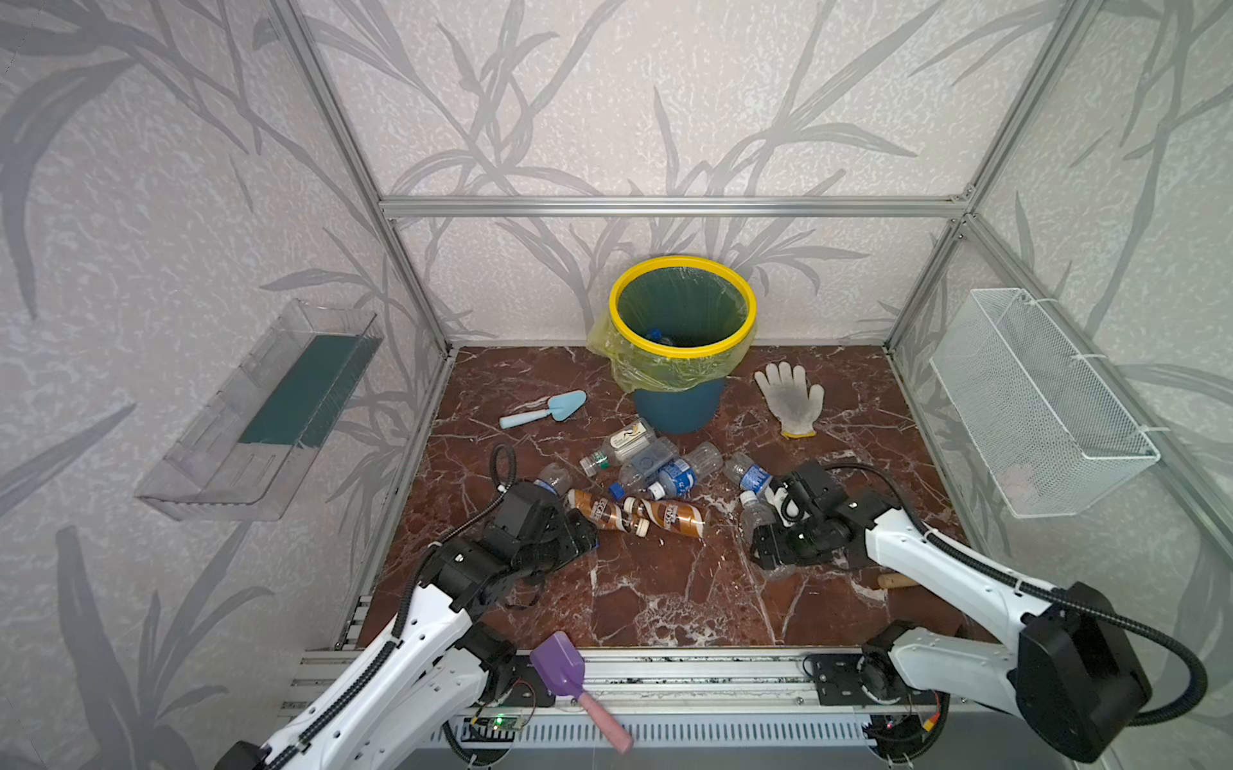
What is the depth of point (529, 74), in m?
0.808
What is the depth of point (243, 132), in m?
0.672
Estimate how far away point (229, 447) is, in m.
0.649
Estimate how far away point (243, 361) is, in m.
0.665
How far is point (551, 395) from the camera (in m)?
1.134
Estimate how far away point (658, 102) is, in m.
0.846
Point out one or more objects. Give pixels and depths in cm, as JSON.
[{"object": "brown coffee bottle", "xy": [685, 518], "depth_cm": 87.3}, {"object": "green circuit board with wires", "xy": [474, 727], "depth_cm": 71.9}, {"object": "yellow plastic bin liner", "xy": [668, 323], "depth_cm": 103.1}, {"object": "square clear bottle blue cap", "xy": [654, 457], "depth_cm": 96.7}, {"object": "purple scoop with pink handle", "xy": [555, 658], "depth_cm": 75.9}, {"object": "white knitted work glove", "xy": [797, 404], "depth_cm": 110.5}]
